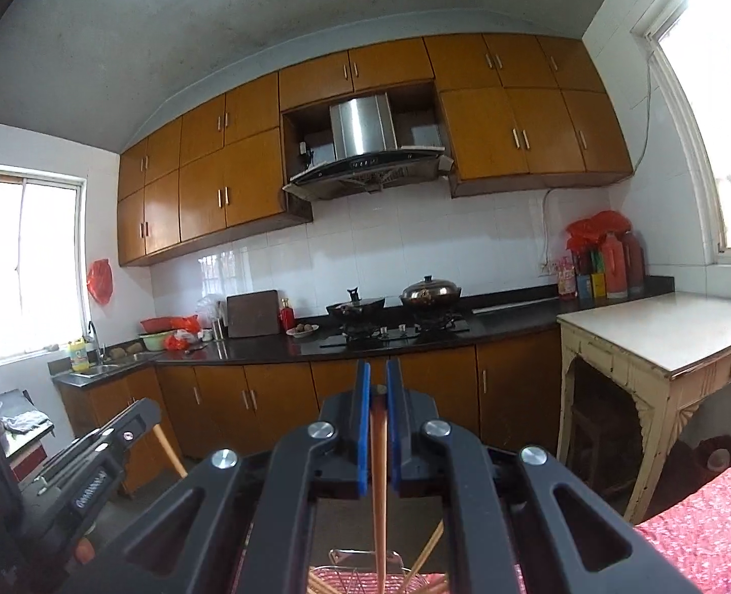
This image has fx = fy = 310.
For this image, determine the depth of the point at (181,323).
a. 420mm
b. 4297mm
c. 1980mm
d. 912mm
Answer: c
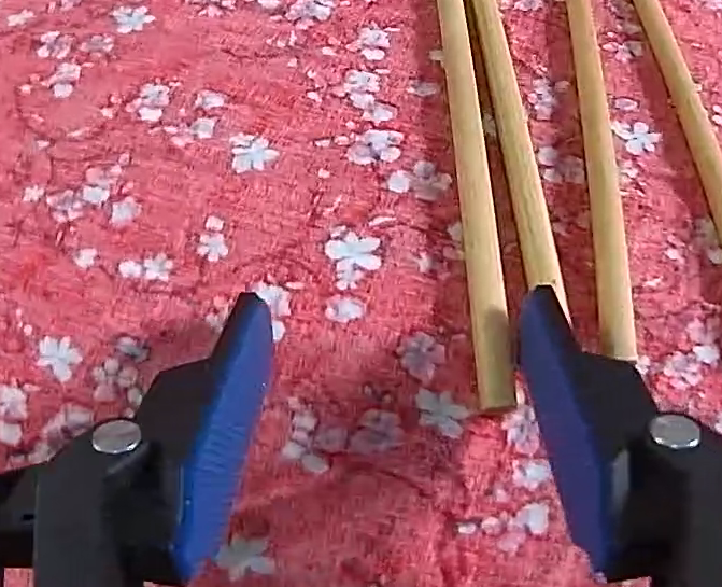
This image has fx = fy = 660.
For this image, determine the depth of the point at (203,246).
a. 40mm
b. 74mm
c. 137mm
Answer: c
